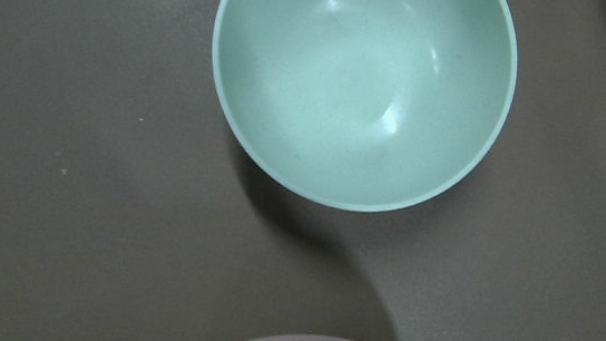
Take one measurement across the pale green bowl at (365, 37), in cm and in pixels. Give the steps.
Actual size ≈ 13.4 cm
Edges: (213, 59), (516, 59)
Size in pixels = 516 - 213 = 303 px
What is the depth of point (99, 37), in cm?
26.3
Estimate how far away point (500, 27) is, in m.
0.234
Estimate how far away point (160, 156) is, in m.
0.266
